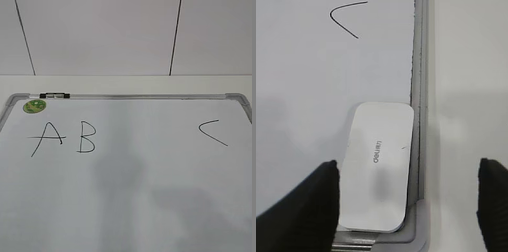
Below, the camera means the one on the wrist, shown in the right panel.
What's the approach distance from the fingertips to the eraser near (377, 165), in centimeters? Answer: About 14.6 cm
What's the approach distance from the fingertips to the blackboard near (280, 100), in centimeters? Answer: About 25.4 cm
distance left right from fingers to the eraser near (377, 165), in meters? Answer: 0.024 m left
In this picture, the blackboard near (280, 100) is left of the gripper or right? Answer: Left
